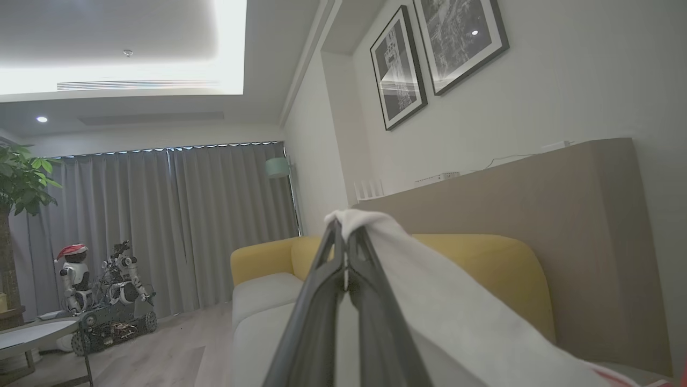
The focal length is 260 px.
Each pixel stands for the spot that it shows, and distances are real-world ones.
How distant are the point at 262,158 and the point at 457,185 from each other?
3.350 meters

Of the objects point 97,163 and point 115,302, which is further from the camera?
point 97,163

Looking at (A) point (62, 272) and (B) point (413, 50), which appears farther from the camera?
(A) point (62, 272)

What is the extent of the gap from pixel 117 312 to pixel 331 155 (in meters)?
2.669

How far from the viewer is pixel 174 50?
7.778ft

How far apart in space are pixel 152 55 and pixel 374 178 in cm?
238.6

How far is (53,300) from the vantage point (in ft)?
8.842

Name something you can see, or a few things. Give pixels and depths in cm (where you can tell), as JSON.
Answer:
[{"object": "tan ledge", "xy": [564, 215], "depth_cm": 71.7}, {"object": "white sleeve cloth", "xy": [440, 306]}]

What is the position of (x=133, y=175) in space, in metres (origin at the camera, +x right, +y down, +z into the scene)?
(-2.672, -0.377, 3.251)

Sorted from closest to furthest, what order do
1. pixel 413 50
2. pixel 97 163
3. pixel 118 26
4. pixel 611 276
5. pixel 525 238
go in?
pixel 611 276
pixel 525 238
pixel 413 50
pixel 118 26
pixel 97 163

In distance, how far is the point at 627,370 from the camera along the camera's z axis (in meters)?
0.553

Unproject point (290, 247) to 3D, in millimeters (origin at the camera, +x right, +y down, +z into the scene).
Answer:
(-581, 466, 2878)

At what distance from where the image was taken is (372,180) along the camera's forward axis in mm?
2174

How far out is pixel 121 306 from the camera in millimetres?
2595

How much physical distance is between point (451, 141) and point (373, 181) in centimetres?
83.7

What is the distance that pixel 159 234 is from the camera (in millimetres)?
3259

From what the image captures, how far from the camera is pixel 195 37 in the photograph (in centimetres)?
225.9

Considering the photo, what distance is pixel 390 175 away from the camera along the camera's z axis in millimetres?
1998
